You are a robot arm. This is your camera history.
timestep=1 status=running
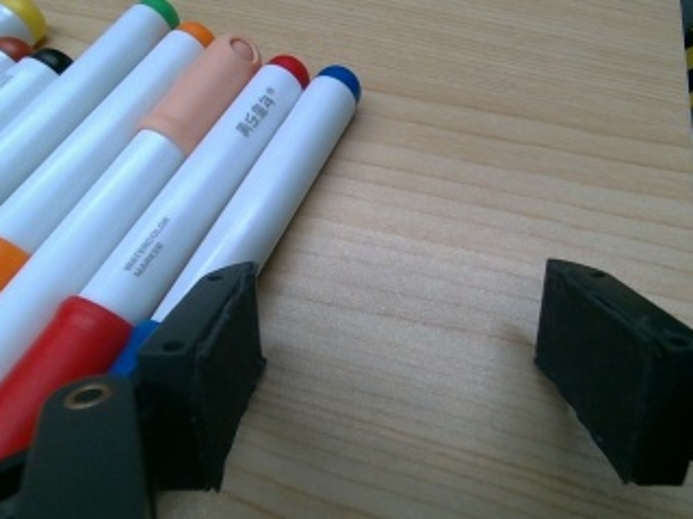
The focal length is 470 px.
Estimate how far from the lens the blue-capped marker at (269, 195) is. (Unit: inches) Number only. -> 4.4
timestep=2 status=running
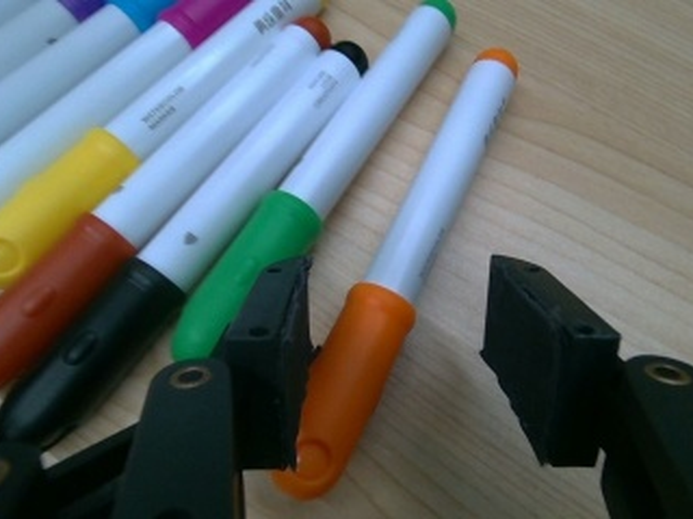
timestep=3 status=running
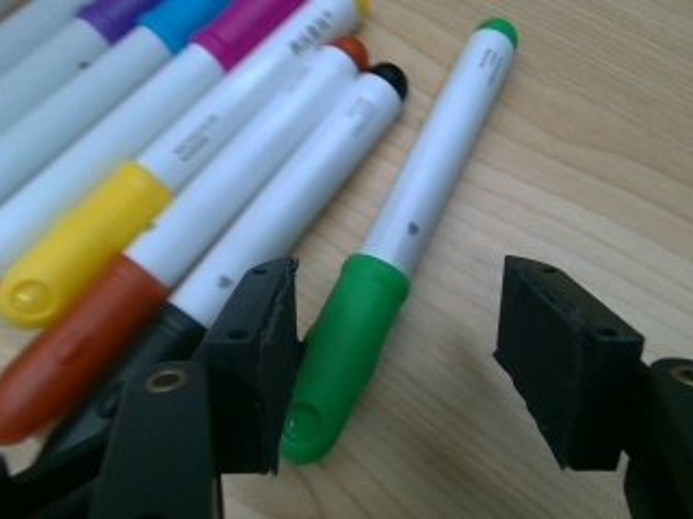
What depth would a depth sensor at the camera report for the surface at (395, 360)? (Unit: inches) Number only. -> 4.6
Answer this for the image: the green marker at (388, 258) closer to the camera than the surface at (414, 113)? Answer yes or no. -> Yes
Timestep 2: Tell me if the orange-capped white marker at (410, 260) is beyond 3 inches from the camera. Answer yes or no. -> Yes
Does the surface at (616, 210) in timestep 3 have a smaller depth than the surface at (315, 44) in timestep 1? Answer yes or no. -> Yes
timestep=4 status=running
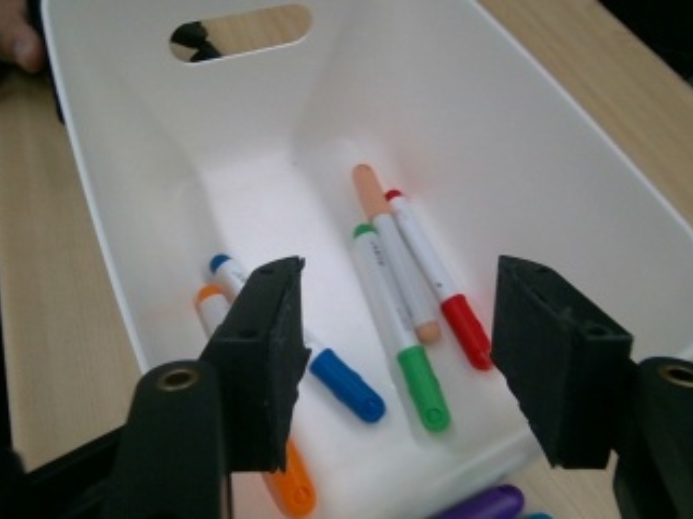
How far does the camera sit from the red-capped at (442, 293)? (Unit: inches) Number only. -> 11.2
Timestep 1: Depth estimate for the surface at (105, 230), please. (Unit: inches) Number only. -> 4.2
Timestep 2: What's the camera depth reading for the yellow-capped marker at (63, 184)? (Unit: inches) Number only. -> 4.6
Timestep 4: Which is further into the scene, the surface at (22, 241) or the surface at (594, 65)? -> surface at (594, 65)
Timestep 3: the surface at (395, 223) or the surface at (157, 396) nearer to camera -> surface at (157, 396)
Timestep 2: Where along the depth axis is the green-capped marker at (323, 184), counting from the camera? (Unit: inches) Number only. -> 4.7
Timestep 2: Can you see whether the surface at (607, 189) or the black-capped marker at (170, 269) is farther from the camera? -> surface at (607, 189)
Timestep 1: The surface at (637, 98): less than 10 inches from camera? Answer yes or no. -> Yes
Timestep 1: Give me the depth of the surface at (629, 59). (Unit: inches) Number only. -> 6.1
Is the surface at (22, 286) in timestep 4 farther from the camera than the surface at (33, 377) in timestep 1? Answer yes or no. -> Yes
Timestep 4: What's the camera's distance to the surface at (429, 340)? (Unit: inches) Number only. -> 10.7
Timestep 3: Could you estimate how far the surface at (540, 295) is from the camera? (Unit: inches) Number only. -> 3.1
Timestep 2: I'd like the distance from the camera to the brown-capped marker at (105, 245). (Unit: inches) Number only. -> 4.4
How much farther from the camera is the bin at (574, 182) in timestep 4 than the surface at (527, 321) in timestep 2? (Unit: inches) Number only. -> 4.7
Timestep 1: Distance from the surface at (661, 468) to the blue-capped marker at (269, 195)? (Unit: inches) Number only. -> 3.6
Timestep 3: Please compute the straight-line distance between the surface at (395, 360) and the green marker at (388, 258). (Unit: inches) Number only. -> 1.0
